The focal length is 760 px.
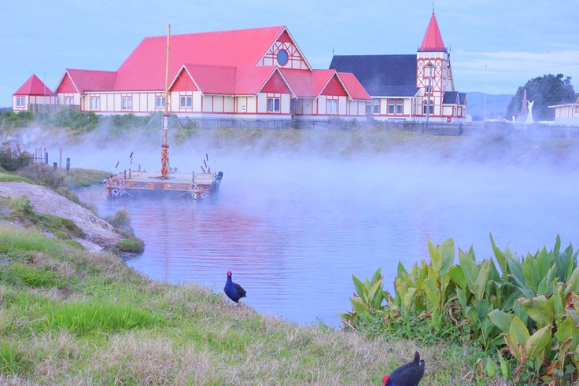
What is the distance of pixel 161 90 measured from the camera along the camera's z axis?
207 ft

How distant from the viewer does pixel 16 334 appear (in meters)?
6.55

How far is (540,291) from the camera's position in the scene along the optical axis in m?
6.86

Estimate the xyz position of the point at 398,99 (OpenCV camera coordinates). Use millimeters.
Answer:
(10594, -9107, 73888)

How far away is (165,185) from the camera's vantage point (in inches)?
1414

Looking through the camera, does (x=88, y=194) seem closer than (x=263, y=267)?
No

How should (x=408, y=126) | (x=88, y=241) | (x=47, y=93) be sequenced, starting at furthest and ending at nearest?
(x=47, y=93)
(x=408, y=126)
(x=88, y=241)

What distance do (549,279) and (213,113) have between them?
180 ft

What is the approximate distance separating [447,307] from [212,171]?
3978cm

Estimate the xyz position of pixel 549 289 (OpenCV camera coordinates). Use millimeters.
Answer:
(2336, 870, 6839)

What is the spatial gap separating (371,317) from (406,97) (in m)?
66.6

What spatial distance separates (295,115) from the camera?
210 feet

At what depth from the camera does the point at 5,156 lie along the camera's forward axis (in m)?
30.5

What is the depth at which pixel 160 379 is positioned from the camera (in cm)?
568

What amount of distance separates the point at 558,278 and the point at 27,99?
71.7m

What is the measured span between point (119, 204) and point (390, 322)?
89.1 feet

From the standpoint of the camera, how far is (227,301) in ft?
32.0

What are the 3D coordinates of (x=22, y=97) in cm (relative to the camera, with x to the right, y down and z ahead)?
(-2603, -936, 7325)

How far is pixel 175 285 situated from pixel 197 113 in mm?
50542

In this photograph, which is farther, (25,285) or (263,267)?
(263,267)

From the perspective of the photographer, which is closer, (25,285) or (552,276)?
(552,276)

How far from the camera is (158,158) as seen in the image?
55.4m

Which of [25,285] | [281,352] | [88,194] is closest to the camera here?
[281,352]
